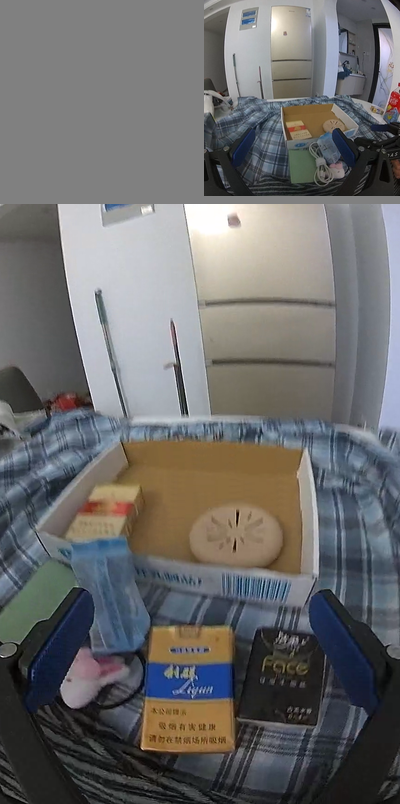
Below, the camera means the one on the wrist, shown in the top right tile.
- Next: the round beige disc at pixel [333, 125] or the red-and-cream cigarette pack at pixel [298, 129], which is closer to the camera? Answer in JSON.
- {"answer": "red-and-cream cigarette pack"}
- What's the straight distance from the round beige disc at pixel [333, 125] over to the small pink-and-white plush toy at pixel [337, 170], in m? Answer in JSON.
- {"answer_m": 0.179}
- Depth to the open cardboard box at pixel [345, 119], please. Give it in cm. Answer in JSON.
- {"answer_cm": 33.3}
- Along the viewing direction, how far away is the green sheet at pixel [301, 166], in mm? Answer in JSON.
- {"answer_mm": 164}
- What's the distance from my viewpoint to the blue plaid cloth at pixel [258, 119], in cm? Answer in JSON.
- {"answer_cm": 30.7}
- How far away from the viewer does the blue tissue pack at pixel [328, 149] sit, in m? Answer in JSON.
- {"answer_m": 0.178}
